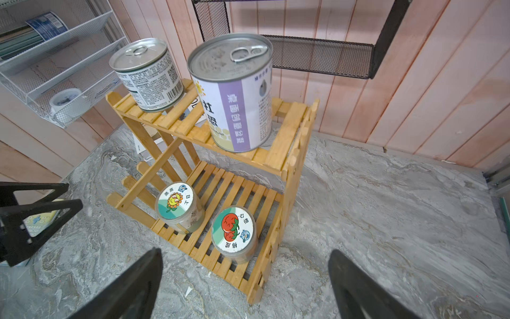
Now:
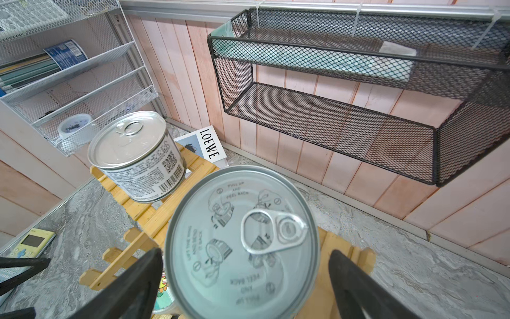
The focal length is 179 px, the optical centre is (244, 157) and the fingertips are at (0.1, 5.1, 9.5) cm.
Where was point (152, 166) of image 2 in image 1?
[161, 71]
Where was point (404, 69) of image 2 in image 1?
out of view
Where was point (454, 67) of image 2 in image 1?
out of view
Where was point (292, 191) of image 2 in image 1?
[258, 42]
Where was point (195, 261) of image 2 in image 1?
[206, 70]
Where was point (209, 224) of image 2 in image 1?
[211, 59]
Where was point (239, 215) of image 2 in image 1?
[228, 52]
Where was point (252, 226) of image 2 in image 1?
[237, 54]
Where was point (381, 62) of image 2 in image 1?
out of view
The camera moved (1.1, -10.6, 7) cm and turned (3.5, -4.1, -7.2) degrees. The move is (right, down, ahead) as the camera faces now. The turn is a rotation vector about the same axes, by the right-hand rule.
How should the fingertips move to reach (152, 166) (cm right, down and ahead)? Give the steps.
In image 1: (161, 71)
Lens distortion: small, but non-square pixels can throw off triangulation
Estimated depth ~ 17.1 cm
Right of the camera = (x - centre x) * depth / focal length = (152 - 244) * 17.1 / 179 = -8.8 cm
Down from the camera = (y - centre y) * depth / focal length = (166 - 157) * 17.1 / 179 = 0.9 cm
From the fingertips = (right, down, depth) - fingertips = (-8.8, 0.9, 17.1) - (0.1, 5.1, 9.5) = (-8.9, -4.2, 7.6) cm
If I closed now, would that point be between the fingertips? no
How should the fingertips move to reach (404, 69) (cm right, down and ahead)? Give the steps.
In image 1: out of view, so can't triangulate
Estimated depth ~ 17.2 cm
Right of the camera ~ 15.5 cm
Down from the camera ~ -7.9 cm
From the fingertips = (right, down, depth) - fingertips = (15.5, -7.9, 17.2) - (0.1, 5.1, 9.5) = (15.4, -13.0, 7.7) cm
If I closed now, would that point be between the fingertips? no
